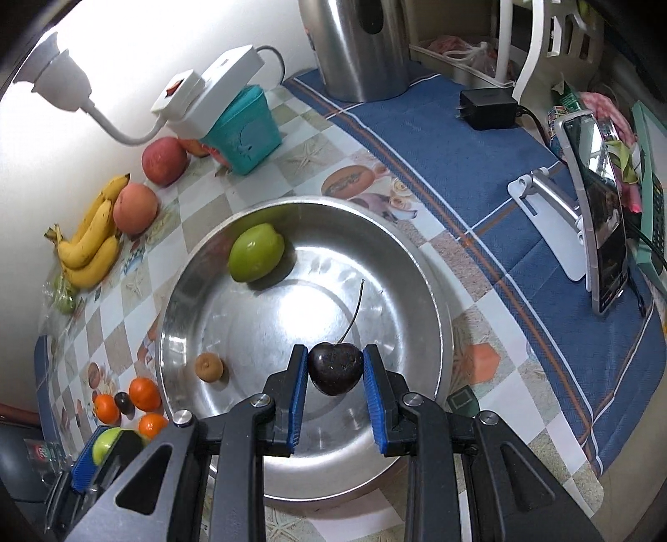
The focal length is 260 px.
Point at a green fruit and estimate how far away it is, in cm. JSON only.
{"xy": [255, 251], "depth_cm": 18.9}
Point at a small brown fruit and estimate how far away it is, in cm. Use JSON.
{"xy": [209, 367], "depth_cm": 18.0}
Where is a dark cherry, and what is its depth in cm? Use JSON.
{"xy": [335, 368], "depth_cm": 11.4}
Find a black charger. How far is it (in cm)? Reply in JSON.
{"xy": [488, 109], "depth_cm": 19.1}
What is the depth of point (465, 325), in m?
0.165
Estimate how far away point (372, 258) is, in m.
0.186
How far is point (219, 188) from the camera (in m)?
0.268
